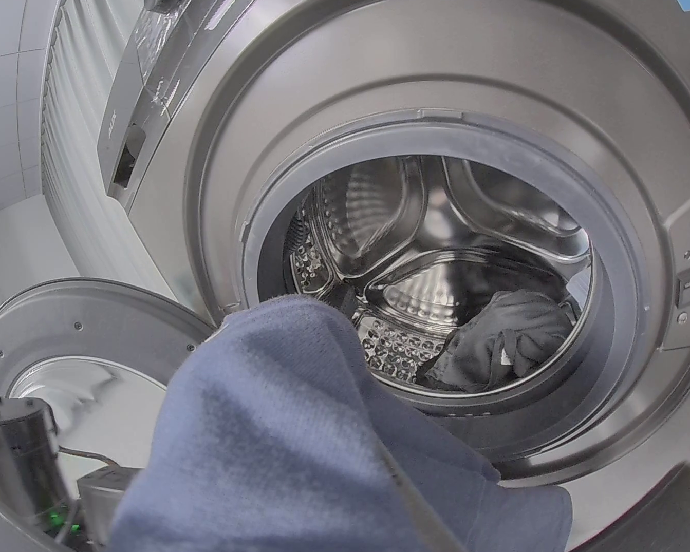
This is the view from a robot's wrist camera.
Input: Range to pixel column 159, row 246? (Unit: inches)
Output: 11.1 in
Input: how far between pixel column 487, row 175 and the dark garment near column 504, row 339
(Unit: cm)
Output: 22.5 cm
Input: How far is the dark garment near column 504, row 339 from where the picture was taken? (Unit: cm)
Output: 27.0 cm
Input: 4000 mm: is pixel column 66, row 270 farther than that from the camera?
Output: no
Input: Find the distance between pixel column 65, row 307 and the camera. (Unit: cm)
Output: 19.1 cm
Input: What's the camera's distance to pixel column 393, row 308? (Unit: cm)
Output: 55.6 cm
